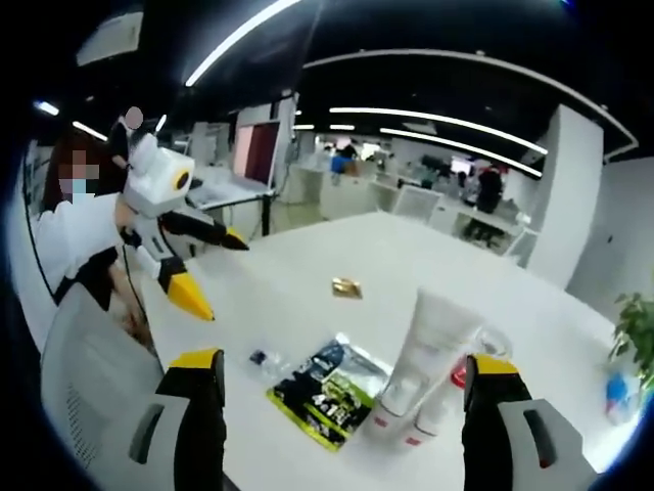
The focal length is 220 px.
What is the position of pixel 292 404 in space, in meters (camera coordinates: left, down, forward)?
(0.060, 0.189, 0.222)

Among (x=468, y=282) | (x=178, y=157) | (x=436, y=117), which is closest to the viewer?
(x=178, y=157)

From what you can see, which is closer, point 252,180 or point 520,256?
point 252,180

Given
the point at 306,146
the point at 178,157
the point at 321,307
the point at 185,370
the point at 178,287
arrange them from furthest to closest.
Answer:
the point at 306,146
the point at 321,307
the point at 178,157
the point at 178,287
the point at 185,370

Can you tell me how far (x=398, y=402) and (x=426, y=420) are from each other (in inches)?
1.33

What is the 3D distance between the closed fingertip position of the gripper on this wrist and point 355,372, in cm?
19.0

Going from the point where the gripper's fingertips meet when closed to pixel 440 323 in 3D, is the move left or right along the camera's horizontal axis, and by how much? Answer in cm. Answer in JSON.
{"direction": "right", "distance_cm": 6.9}

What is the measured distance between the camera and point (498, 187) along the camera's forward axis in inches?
115.41

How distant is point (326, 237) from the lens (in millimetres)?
734

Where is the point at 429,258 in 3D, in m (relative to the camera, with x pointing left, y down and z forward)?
(-0.314, 0.012, 0.717)

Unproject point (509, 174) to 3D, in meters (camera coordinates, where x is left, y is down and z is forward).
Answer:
(-3.432, -1.636, 3.169)

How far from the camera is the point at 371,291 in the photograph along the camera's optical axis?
1.606ft

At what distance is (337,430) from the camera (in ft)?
0.643

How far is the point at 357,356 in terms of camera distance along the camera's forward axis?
0.310 meters

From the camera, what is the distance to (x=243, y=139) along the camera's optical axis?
0.721m

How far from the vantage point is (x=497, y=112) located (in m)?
2.499

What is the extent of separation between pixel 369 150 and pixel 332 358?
191.00 inches

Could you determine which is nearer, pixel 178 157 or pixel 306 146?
pixel 178 157

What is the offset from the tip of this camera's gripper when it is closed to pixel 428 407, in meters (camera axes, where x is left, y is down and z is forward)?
(-0.065, 0.076, 0.013)

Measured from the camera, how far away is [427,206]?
1.846m

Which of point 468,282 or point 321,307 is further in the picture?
point 468,282

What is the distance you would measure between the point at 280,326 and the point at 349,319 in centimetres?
12.9

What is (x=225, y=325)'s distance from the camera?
319mm

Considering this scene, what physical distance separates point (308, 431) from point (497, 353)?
0.718ft

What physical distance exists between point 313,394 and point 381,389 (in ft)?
0.315

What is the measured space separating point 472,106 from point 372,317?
440.2cm

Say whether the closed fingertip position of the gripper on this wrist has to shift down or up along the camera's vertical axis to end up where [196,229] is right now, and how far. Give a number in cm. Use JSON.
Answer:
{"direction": "up", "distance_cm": 8.8}
